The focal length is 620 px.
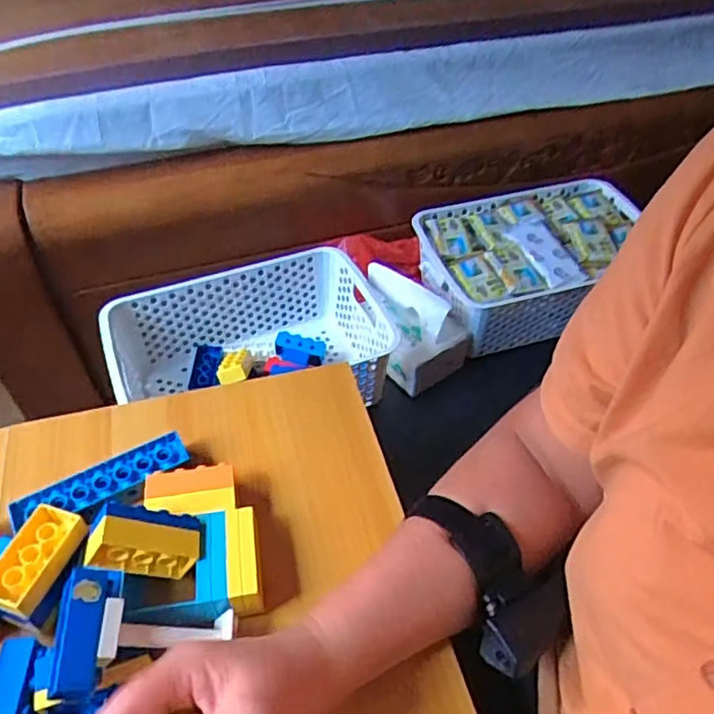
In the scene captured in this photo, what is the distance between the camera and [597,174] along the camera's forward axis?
1.00 m

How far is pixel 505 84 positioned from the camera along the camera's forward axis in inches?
35.40

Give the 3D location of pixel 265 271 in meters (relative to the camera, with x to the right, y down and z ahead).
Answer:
(-0.119, -0.111, 0.807)

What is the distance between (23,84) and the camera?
2.464 feet

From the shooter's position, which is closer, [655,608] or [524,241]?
[655,608]

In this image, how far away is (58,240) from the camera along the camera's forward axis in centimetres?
78.6

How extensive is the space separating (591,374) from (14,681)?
379 millimetres

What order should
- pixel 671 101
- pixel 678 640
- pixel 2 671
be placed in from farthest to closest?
pixel 671 101
pixel 2 671
pixel 678 640

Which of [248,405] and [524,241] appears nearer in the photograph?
[248,405]

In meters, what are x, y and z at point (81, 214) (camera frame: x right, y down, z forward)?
(-0.352, -0.182, 0.790)

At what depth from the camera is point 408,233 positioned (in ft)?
3.13

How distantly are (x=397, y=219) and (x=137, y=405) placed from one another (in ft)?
1.75

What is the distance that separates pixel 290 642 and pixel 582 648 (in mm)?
177

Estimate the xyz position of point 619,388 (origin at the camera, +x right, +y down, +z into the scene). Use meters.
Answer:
(0.140, 0.017, 0.330)

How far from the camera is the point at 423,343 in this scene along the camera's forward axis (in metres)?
0.77

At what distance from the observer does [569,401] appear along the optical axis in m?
0.37

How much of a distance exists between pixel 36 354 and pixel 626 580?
0.82 m

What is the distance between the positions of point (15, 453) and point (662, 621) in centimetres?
49.8

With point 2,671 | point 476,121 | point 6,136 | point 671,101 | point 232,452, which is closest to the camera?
point 2,671

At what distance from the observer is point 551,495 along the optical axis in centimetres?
41.6

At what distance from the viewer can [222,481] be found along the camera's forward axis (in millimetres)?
454

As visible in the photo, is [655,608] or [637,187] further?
[637,187]

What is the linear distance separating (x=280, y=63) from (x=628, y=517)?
72.8 centimetres
